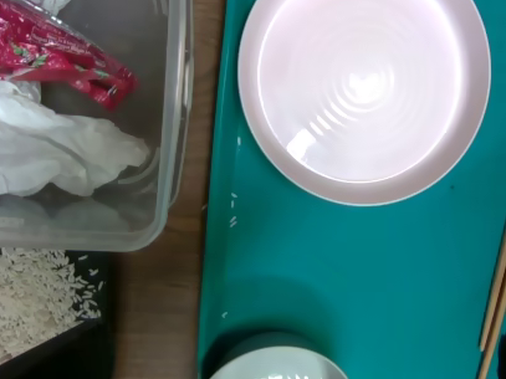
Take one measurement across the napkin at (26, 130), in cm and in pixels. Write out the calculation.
Physical size ≈ 6.9 cm
Endpoints: (17, 195), (33, 83)
Apparent size = sqrt((33 - 17)^2 + (195 - 83)^2) = 113 px
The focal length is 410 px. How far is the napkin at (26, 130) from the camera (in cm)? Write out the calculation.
Depth = focal length * physical size / apparent size = 410 * 6.9 / 113 = 25.0 cm
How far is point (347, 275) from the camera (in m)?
0.332
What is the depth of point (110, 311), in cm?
30.3
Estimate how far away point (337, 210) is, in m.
0.321
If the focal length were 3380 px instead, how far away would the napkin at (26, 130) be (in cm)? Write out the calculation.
Depth = focal length * physical size / apparent size = 3380 * 6.9 / 113 = 206.4 cm
